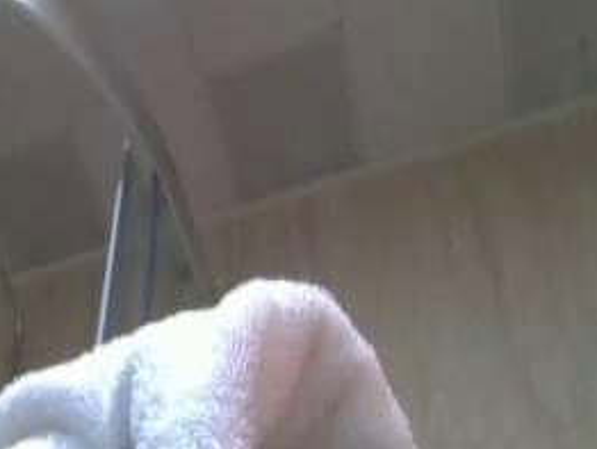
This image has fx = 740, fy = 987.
What depth would a depth sensor at the camera report for the spot at [477, 304]?
A) 1.50 m B) 2.53 m C) 0.89 m D) 0.53 m
Answer: A
what depth is the spot at [229, 74] at
A) 0.47 m B) 0.87 m C) 1.60 m
Answer: C
How far is it from the spot at [477, 304] over to the spot at [477, 103]?
A) 0.20 m B) 0.38 m
Answer: B
